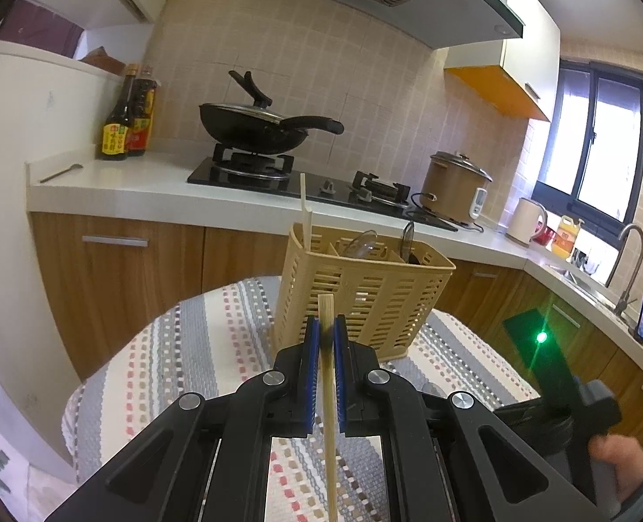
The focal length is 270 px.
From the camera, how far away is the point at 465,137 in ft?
3.817

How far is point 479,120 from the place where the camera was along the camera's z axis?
113.8cm

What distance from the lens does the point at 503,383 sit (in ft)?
1.053

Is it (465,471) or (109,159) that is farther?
(109,159)

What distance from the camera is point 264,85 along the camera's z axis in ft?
2.680

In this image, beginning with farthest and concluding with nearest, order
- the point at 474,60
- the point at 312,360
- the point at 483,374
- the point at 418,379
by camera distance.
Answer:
the point at 474,60, the point at 483,374, the point at 418,379, the point at 312,360

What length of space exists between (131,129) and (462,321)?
4.015ft

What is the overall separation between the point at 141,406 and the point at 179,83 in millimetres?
988

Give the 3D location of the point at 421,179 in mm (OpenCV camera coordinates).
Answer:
(481, -396, 1203)

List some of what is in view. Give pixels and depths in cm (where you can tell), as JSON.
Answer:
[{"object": "tan slotted utensil basket", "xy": [363, 302], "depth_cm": 26.4}, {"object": "striped cloth", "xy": [188, 355], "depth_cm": 25.9}, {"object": "sink", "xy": [585, 286]}, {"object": "kitchen counter", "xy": [152, 184], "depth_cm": 40.1}, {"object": "wooden chopstick", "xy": [329, 407], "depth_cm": 11.6}, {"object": "black wok", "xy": [258, 131], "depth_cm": 55.7}]

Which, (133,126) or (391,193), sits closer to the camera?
(133,126)

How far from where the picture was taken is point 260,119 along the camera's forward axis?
52.8 centimetres

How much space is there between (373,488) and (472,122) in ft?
5.047

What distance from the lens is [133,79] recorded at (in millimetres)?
464

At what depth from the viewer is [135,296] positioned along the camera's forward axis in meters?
0.444

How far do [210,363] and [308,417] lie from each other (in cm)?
23.7

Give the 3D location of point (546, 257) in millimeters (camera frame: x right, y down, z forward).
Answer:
(1154, -14, 1033)

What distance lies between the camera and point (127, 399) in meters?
0.182
